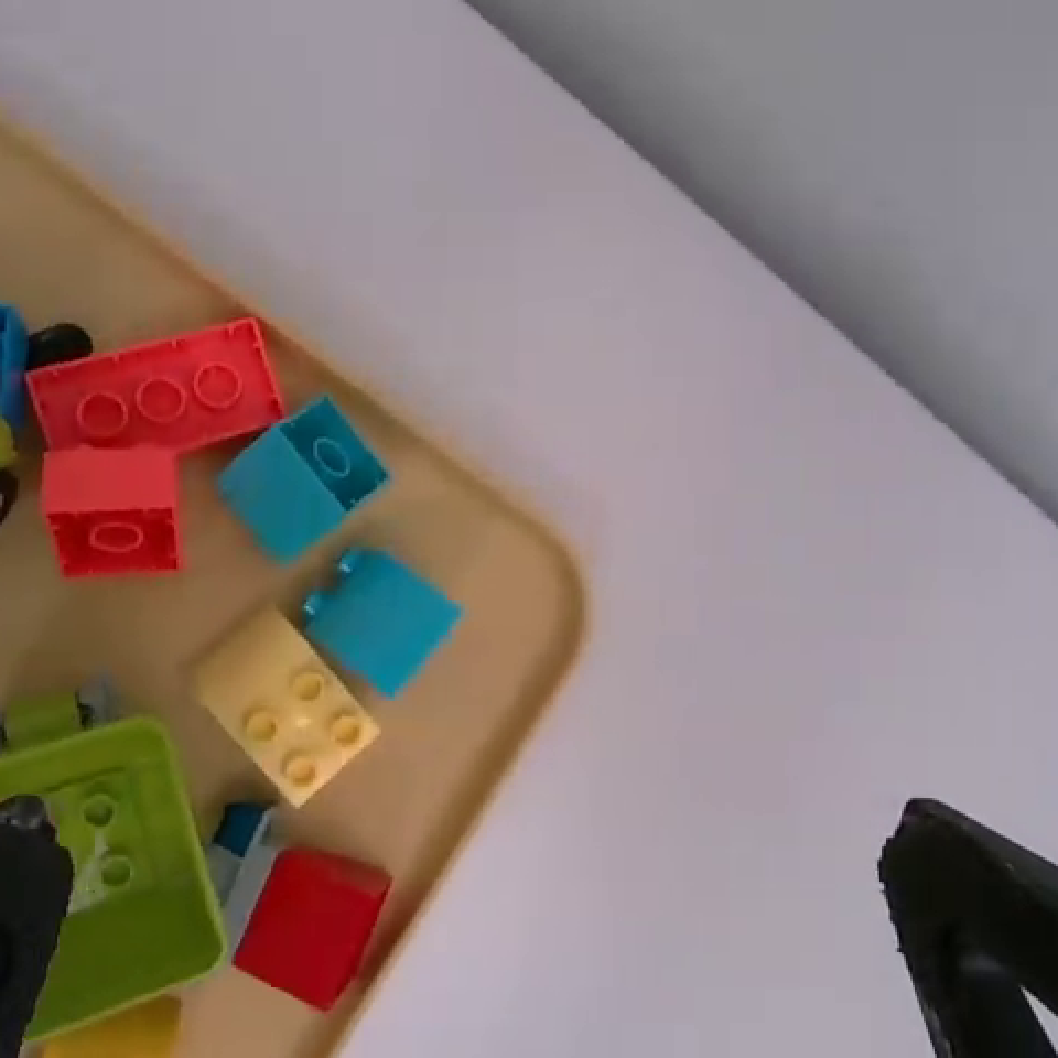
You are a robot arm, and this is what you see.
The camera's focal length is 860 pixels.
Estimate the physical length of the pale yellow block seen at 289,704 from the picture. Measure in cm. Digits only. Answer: 4.9
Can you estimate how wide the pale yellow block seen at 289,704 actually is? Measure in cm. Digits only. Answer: 3.2
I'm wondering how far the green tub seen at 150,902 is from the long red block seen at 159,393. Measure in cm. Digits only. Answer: 13.4
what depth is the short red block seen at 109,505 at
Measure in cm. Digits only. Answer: 21.3
